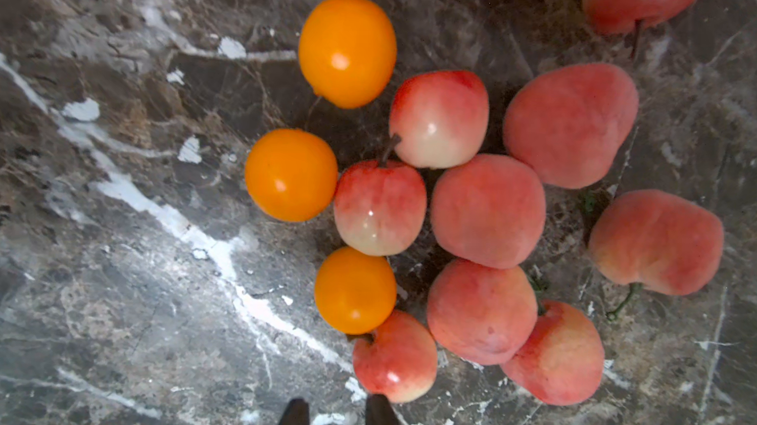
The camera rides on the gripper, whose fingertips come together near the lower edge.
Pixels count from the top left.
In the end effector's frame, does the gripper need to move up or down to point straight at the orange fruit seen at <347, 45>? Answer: up
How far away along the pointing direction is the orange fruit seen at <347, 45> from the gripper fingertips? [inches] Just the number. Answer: 2.2
